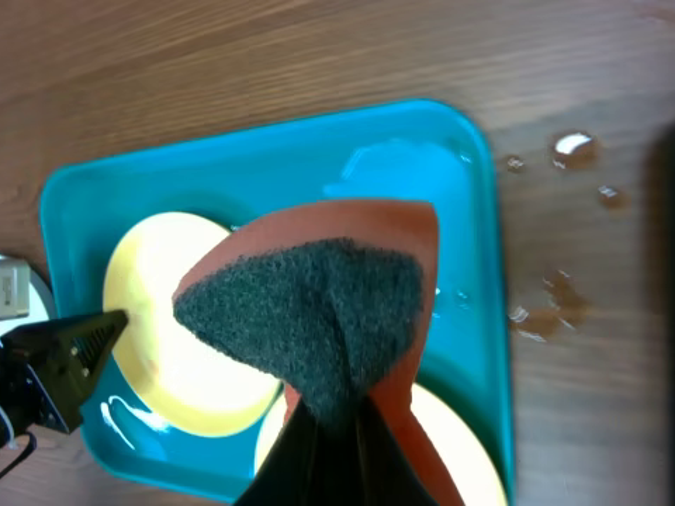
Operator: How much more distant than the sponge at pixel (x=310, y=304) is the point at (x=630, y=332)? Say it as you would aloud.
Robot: eighteen centimetres
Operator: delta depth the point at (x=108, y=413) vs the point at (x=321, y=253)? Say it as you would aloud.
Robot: thirty-seven centimetres
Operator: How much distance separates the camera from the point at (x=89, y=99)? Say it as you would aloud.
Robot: forty-one centimetres
